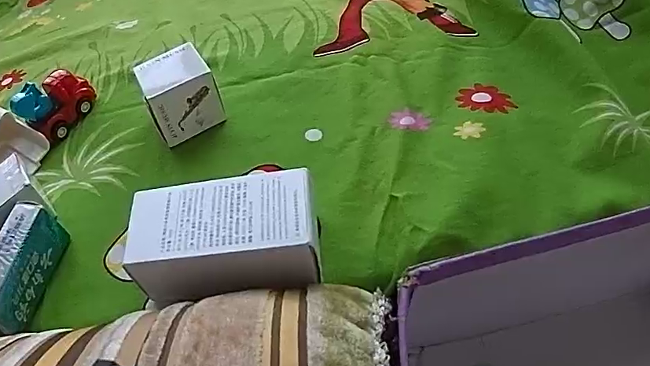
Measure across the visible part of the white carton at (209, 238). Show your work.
Real size ≈ 8.6 cm
Endpoints: (123, 251), (317, 224)
Apparent size = √((317 − 123)² + (251 − 224)²) = 196 px
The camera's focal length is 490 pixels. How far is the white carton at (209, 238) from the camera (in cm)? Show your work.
Distance from the camera = focal length × real size ÷ apparent size = 490 × 8.6 ÷ 196 = 21.5 cm
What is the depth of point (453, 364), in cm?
28.9
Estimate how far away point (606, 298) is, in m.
0.286
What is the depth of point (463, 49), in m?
0.300
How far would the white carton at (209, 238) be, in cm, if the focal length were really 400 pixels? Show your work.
Distance from the camera = focal length × real size ÷ apparent size = 400 × 8.6 ÷ 196 = 17.6 cm
